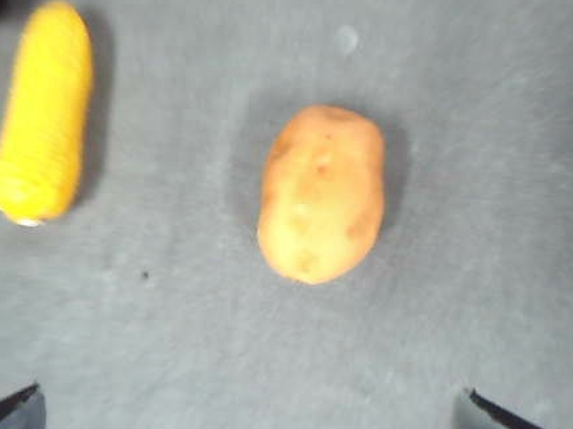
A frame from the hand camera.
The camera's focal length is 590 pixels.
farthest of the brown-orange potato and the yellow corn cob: yellow corn cob
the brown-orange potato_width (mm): 62
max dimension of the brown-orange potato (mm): 90
